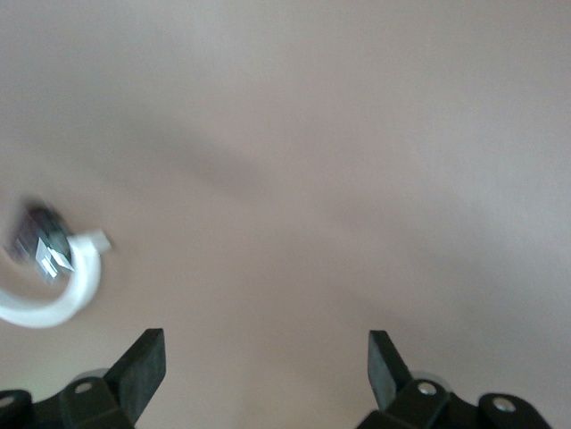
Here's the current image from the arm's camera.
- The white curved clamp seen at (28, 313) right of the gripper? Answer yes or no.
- No
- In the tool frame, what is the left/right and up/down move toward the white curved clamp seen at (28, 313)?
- Left 297 millimeters, down 71 millimeters
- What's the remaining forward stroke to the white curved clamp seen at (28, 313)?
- 236 millimeters
